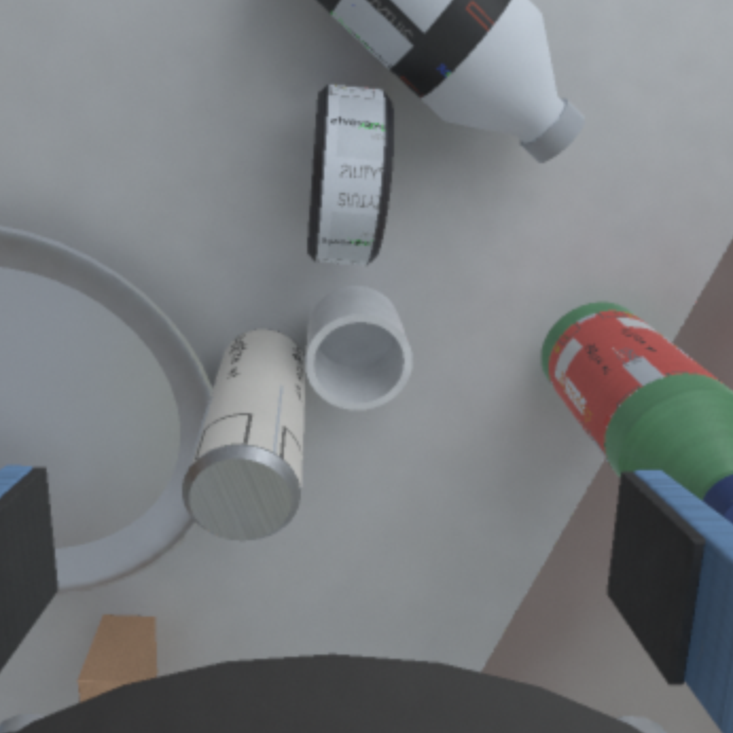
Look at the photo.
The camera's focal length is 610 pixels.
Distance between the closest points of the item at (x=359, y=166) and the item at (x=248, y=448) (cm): 6.3 centimeters
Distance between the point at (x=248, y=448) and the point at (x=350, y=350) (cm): 13.6 centimeters
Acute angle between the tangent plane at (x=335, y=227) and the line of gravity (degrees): 68 degrees
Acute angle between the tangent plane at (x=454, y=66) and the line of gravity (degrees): 63 degrees
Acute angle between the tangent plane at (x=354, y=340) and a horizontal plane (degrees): 0 degrees
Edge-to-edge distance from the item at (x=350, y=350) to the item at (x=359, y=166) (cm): 2.8 centimeters
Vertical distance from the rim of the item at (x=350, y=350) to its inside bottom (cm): 4.4 centimeters
